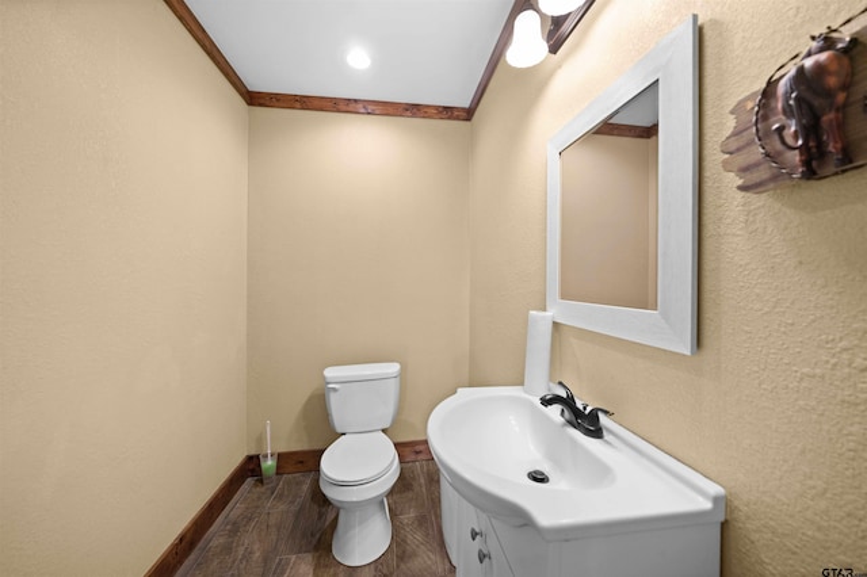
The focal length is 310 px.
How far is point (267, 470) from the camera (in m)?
2.061
